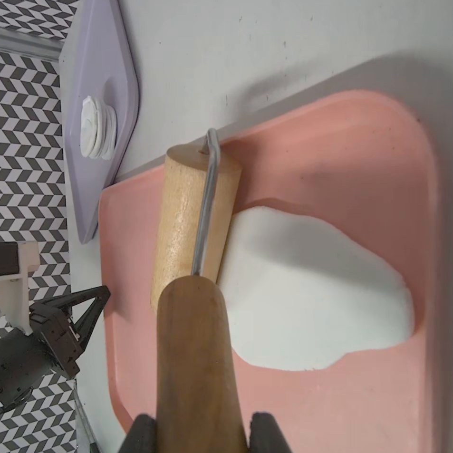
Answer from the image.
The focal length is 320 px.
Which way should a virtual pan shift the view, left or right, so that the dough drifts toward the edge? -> left
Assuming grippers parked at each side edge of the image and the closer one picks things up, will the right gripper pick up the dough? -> yes
